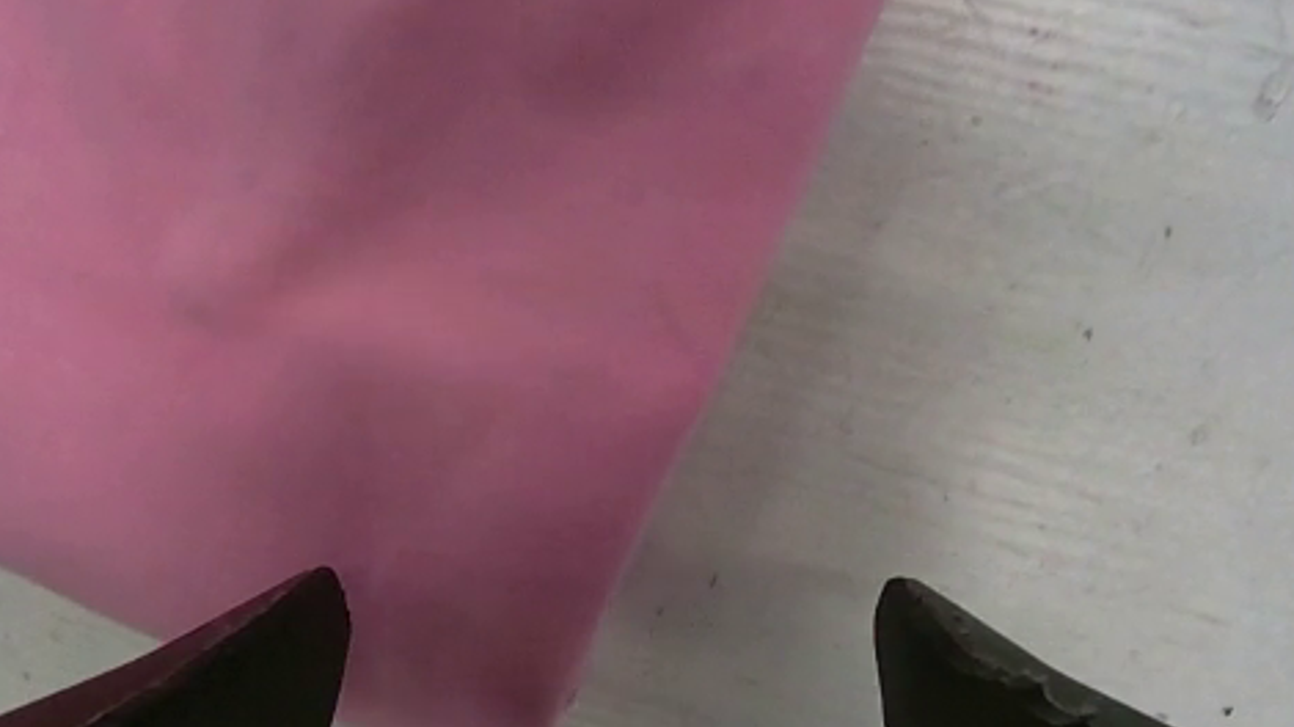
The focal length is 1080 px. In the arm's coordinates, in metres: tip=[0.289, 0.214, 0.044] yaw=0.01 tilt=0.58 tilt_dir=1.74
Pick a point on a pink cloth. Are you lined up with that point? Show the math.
Pink cloth: pixel (282, 191)
Where the gripper would land: (633, 532)
Error right in the picture ≈ -0.052 m
Error up in the picture ≈ 0.054 m
Picture right, in the arm's axes = (cos(yaw), sin(yaw)) = (cos(0.01), sin(0.01)) = (1.000, 0.010)
Picture up, in the arm's axes = (-sin(yaw), cos(yaw)) = (-0.010, 1.000)
Move = error right × picture right + error up × picture up = -0.052 × (1.000, 0.010) + 0.054 × (-0.010, 1.000) = (-0.053, 0.053) m
Target = tip + move = (0.289, 0.214) + (-0.053, 0.053) = (0.236, 0.267) m
Distance to move = √((-0.053)² + 0.053²) = 0.075 m
Lined up (within 0.02 m)? 0.075 ≥ 0.02, so no
